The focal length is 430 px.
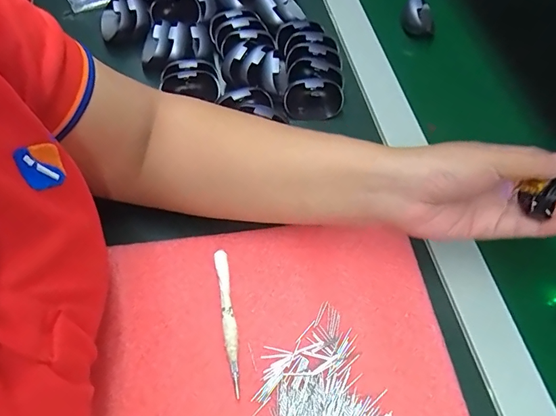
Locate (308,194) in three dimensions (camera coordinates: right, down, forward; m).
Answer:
(0.022, -0.009, 0.307)

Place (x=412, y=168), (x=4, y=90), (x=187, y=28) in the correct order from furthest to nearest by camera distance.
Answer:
(x=187, y=28) → (x=412, y=168) → (x=4, y=90)

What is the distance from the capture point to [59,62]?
0.265 meters

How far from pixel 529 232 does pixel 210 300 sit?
237 mm

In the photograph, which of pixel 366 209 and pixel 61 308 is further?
pixel 366 209

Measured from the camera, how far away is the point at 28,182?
8.99 inches

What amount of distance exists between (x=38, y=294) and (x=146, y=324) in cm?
11.5

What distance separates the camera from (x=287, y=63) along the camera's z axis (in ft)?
1.503

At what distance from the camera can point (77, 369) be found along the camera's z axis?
227mm

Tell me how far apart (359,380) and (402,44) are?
40.5 cm

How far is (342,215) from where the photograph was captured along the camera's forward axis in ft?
1.009

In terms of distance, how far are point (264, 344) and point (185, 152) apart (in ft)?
0.513

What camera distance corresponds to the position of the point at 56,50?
0.264 meters

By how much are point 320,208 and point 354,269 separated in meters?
0.068

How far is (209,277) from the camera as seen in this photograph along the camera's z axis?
1.110 feet

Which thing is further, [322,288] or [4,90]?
[322,288]

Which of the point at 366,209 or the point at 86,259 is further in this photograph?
the point at 366,209

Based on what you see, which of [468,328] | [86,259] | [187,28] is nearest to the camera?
[86,259]

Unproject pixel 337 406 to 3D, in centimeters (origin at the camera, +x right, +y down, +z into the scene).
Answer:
(4.2, 13.8, 29.8)

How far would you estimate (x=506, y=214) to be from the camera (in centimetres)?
30.7

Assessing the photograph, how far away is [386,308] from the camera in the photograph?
331mm

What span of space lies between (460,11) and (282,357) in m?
0.474

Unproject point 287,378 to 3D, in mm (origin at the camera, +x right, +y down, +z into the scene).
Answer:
(7, 122, 305)
